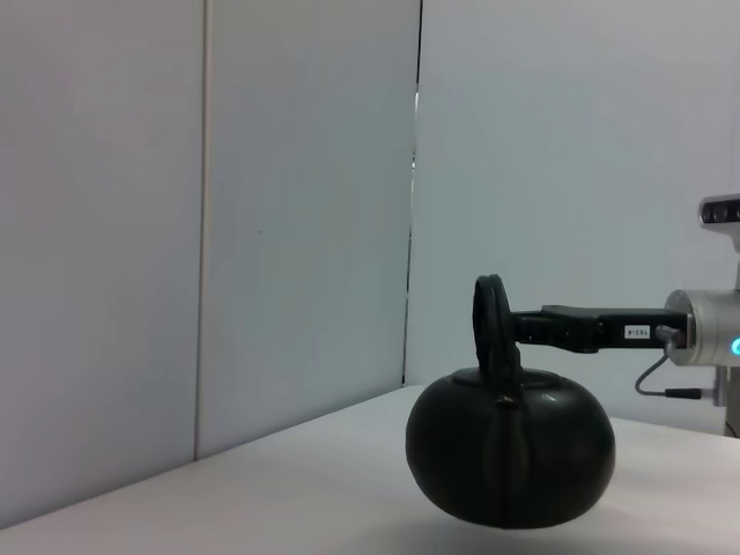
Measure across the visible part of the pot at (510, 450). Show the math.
Actual size: about 10.9 cm
Edge pixels: (419, 485), (556, 375)
Size in the image = sqrt((556 - 419)^2 + (485 - 375)^2) = 176 px
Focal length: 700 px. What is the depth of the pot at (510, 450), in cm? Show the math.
Distance from the camera = focal length * actual size / size in the image = 700 * 10.9 / 176 = 43.4 cm
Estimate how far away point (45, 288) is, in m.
0.504
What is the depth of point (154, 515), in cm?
52.3
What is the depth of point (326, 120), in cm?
78.2
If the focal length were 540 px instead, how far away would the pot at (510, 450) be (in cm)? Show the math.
Distance from the camera = focal length * actual size / size in the image = 540 * 10.9 / 176 = 33.4 cm
